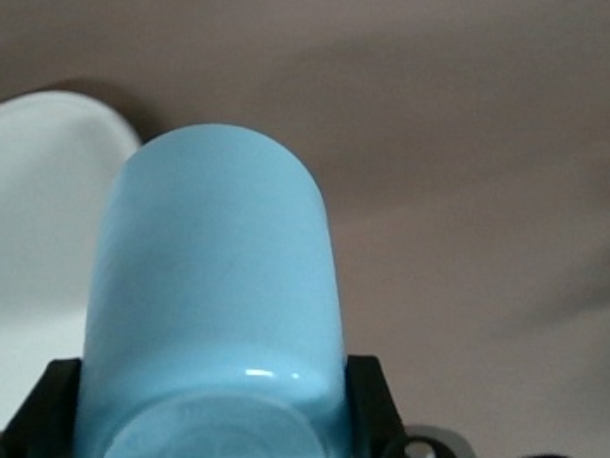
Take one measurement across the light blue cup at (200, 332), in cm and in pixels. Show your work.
Real size ≈ 5.6 cm
Endpoints: (85, 332), (341, 332)
Size in pixels = 341 − 85 = 256 px
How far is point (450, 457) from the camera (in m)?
0.110
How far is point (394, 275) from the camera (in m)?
0.315
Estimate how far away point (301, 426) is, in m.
0.126
